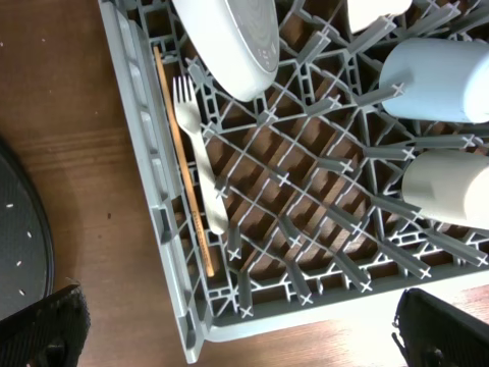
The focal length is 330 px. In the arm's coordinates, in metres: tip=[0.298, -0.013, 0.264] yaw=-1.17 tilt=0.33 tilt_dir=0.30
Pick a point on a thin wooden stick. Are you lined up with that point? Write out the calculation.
Thin wooden stick: at (185, 174)
Where the gripper would land: (236, 192)
Error right in the picture ≈ -0.051 m
Error up in the picture ≈ 0.020 m
Picture right, in the arm's axes = (cos(yaw), sin(yaw)) = (cos(-1.17), sin(-1.17)) = (0.390, -0.921)
Picture up, in the arm's axes = (-sin(yaw), cos(yaw)) = (0.921, 0.390)
Move = error right × picture right + error up × picture up = -0.051 × (0.390, -0.921) + 0.020 × (0.921, 0.390) = (-0.001, 0.055) m
Goal = tip + move = (0.298, -0.013) + (-0.001, 0.055) = (0.297, 0.042) m
Distance to move = √((-0.001)² + 0.055²) = 0.055 m
Lined up (within 0.02 m)? 0.055 ≥ 0.02, so no
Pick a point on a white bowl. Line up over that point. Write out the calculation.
White bowl: at (230, 41)
Where the gripper would land: (236, 192)
Error right in the picture ≈ -0.005 m
Error up in the picture ≈ 0.106 m
Picture right, in the arm's axes = (cos(yaw), sin(yaw)) = (cos(-1.17), sin(-1.17)) = (0.390, -0.921)
Picture up, in the arm's axes = (-sin(yaw), cos(yaw)) = (0.921, 0.390)
Move = error right × picture right + error up × picture up = -0.005 × (0.390, -0.921) + 0.106 × (0.921, 0.390) = (0.096, 0.046) m
Goal = tip + move = (0.298, -0.013) + (0.096, 0.046) = (0.394, 0.033) m
Distance to move = √(0.096² + 0.046²) = 0.106 m
Lined up before moving (within 0.02 m)? 0.106 ≥ 0.02, so no
